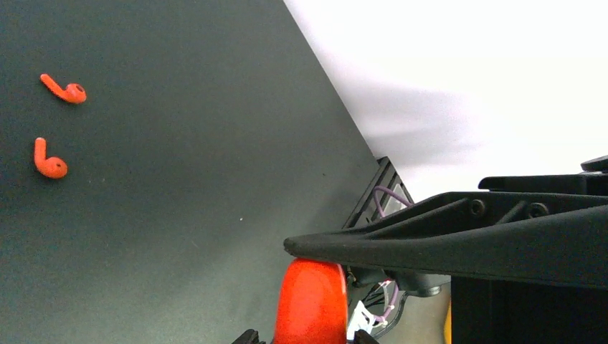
What distance separates the glossy red-orange pebble-shaped charging case @ (310, 301) from pixel (69, 294)? (Unit: meters) 0.219 m
What depth does the camera see the glossy red-orange pebble-shaped charging case @ (310, 301) at? (Unit: meters) 0.088 m
Compare the depth of pixel (239, 145) and pixel (69, 294); which is closer to the camera? pixel (69, 294)
Need depth of pixel (263, 234) from the camera. (Unit: meters) 0.367 m
distance camera pixel (204, 67)
(Unit: meters) 0.385 m
